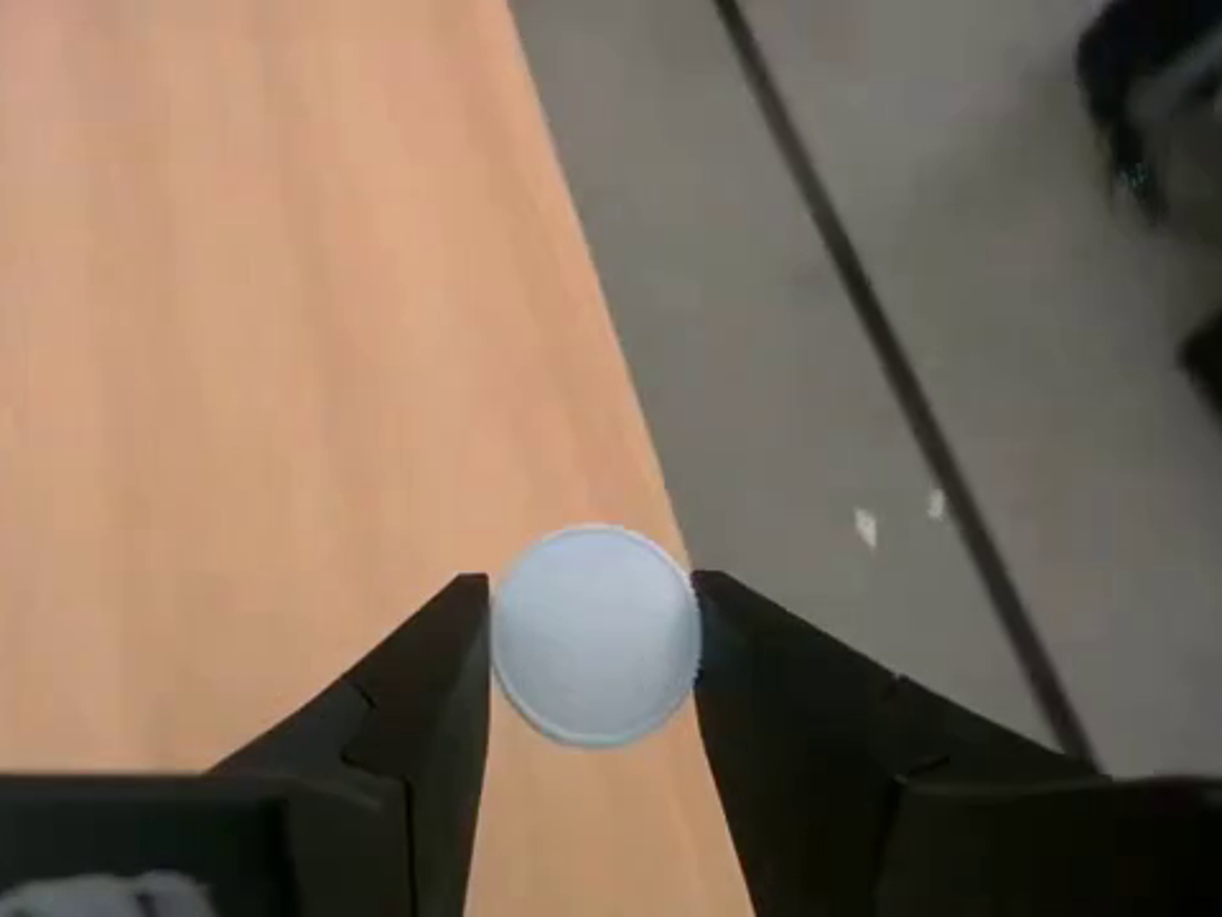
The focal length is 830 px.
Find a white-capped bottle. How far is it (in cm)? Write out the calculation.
Location: (594, 635)
Edges: (595, 526), (595, 747)
Apparent size = 747 - 526 = 221 px
Actual size ≈ 2.6 cm
Distance from the camera = focal length * actual size / apparent size = 830 * 2.6 / 221 = 9.8 cm
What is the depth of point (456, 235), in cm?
25.0
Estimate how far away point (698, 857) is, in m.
0.203
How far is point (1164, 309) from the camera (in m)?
1.936
